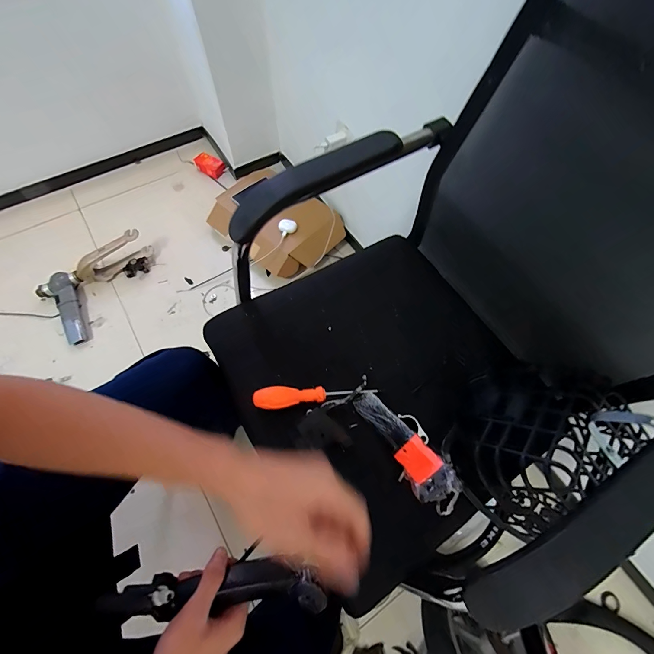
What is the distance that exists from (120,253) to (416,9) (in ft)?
4.21

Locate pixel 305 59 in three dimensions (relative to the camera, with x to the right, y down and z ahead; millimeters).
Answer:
(-83, -1022, 1263)

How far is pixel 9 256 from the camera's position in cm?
119.1

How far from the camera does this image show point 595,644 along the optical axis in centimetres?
72.9

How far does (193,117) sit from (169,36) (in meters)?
0.28

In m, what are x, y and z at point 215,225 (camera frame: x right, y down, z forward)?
(-0.396, -0.359, 1.172)

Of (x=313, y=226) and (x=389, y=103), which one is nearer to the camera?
(x=313, y=226)

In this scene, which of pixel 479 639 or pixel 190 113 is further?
pixel 190 113

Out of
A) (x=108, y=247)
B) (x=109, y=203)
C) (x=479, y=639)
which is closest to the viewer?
(x=479, y=639)

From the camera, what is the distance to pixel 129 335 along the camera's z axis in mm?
1058

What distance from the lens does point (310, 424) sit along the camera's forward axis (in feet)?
1.56

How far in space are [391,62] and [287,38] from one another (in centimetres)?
38.9

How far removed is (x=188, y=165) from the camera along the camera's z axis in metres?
1.36

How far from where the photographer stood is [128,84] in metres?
1.28

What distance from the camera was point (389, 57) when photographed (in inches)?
48.67

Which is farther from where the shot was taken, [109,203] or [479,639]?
[109,203]

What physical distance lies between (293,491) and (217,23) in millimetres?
1451

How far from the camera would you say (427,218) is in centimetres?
63.3

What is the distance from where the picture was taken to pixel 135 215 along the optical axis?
50.63 inches

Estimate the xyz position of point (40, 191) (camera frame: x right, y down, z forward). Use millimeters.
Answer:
(-1097, -519, 1267)

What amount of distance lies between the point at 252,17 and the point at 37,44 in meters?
0.67

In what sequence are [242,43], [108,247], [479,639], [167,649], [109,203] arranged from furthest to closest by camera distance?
[109,203]
[242,43]
[108,247]
[479,639]
[167,649]

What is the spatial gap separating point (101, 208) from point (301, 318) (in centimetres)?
117.9
